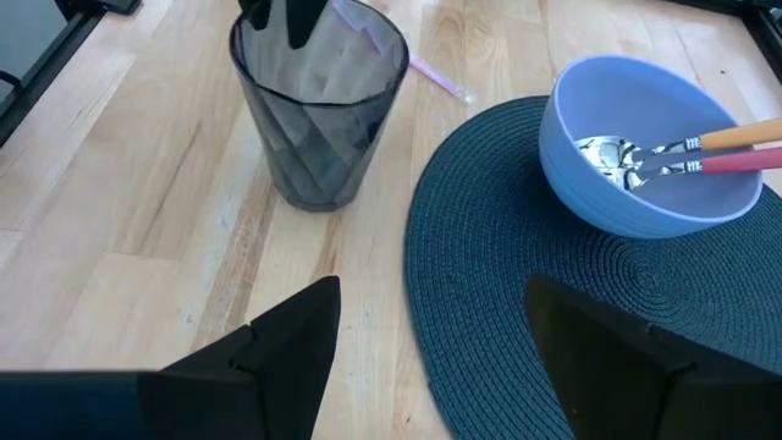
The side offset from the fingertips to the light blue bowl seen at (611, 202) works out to 13 centimeters right.
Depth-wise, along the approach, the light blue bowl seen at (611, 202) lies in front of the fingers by 14 centimeters.
